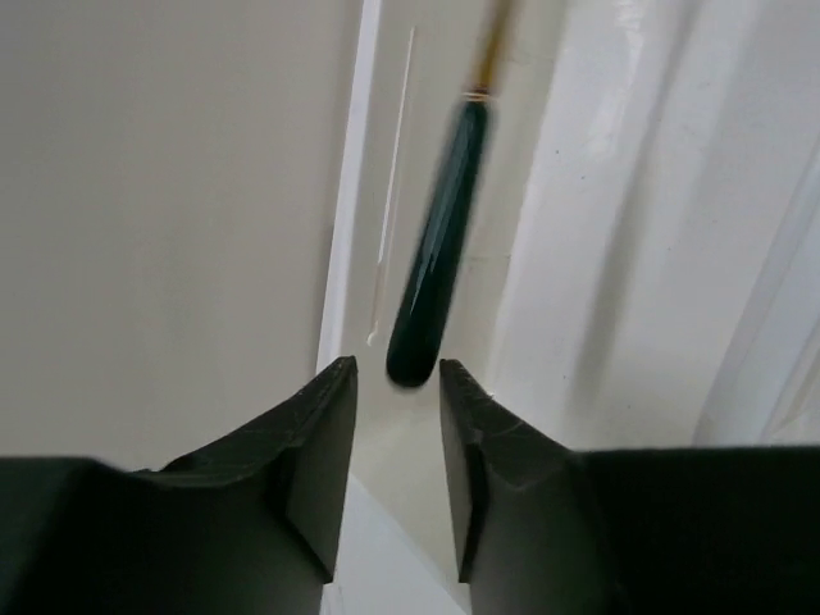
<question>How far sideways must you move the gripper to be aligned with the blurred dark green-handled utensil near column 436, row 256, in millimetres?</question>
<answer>About 12 mm to the right, I think.</answer>
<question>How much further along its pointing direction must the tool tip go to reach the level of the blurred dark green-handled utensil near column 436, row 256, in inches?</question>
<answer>Around 0.7 in to go.</answer>
